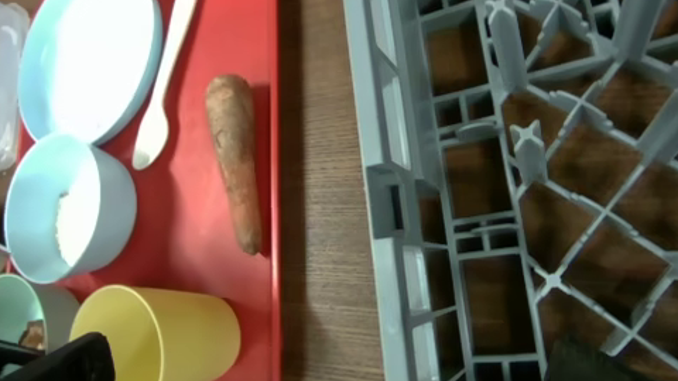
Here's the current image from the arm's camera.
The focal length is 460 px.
Q: Which side of the fingers is the carrot stick at pixel (x=233, y=155) on, and how far over (inches)? Return JSON. Use signs: + is right.
A: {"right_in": -2.6}
Q: how far away is the carrot stick at pixel (x=233, y=155) from the camera in this shot
Answer in inches. Return JSON.
A: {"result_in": 12.2}
